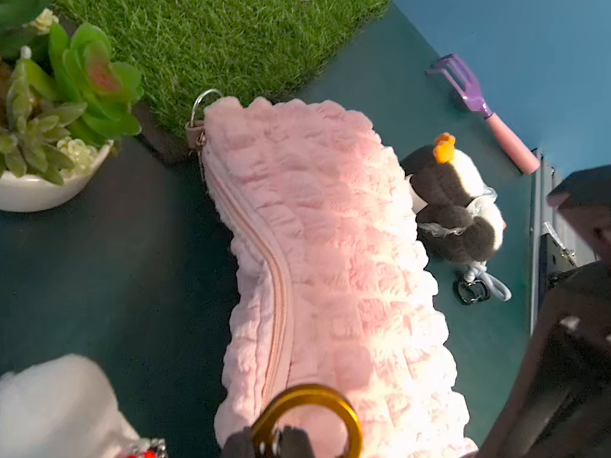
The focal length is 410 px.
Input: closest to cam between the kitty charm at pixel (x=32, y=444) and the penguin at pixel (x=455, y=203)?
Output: I'd say the kitty charm.
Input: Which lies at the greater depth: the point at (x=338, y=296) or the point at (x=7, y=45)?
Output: The point at (x=338, y=296) lies farther out.
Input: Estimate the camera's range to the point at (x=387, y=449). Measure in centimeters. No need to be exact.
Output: 20cm or so.
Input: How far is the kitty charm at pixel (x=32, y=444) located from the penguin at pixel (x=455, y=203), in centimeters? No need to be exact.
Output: I'd say 31cm.
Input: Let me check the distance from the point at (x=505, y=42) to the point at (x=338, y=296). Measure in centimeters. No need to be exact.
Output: The distance is about 59cm.
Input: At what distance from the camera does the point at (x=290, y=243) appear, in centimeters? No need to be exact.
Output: Maybe 22cm.
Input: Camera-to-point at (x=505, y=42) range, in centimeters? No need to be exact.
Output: It's about 64cm away.
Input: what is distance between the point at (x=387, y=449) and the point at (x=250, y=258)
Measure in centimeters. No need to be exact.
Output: About 10cm, straight-line.
